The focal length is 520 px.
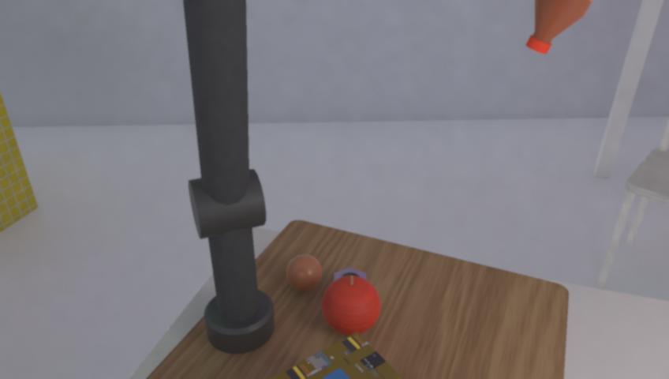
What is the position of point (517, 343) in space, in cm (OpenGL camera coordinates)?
(19.7, -16.4, -55.7)

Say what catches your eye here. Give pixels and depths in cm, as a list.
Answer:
- ball (304, 272): 60.3 cm

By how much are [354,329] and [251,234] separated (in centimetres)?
14.8

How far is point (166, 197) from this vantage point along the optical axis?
2.63 m

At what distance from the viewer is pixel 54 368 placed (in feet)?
5.52

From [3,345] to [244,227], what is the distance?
1727 millimetres

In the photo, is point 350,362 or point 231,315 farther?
point 231,315

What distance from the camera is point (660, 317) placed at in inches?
23.31

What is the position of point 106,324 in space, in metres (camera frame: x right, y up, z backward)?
(-0.813, -0.481, -1.855)

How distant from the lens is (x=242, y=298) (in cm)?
52.2

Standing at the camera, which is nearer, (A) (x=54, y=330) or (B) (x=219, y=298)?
(B) (x=219, y=298)

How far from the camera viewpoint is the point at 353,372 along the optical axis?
1.404ft

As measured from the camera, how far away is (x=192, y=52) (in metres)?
0.37

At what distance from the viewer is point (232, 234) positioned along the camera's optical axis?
1.580ft

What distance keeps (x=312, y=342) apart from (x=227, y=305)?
0.332 feet

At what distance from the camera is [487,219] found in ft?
8.08

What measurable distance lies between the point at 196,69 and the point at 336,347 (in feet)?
0.84
